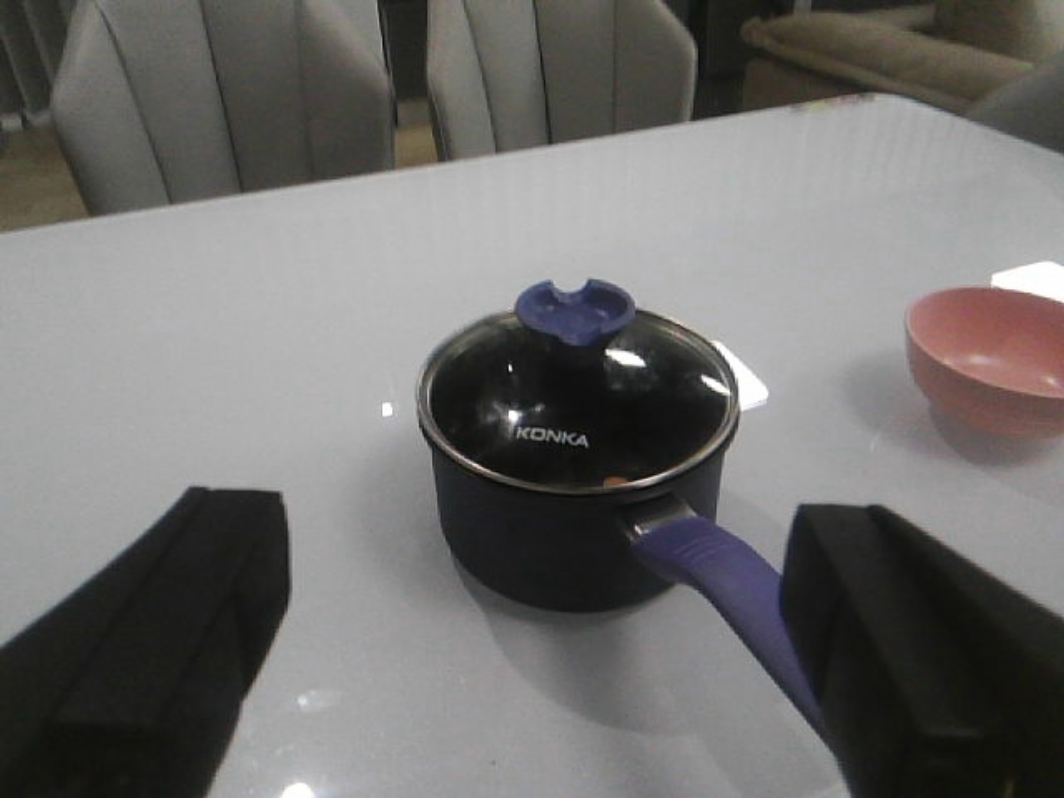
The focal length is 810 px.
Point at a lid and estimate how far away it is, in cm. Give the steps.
Position in the image: (577, 391)
Opposite edges: (419, 393), (735, 382)
Apparent size = sqrt((735 - 419)^2 + (393 - 382)^2) = 316 px
Real size: about 16.7 cm
Depth = focal length * real size / apparent size = 810 * 16.7 / 316 = 42.8 cm
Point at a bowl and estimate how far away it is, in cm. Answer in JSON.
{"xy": [985, 348], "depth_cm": 56.8}
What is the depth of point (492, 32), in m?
1.36
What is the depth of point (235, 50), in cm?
128.3
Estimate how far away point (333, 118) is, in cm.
130.3
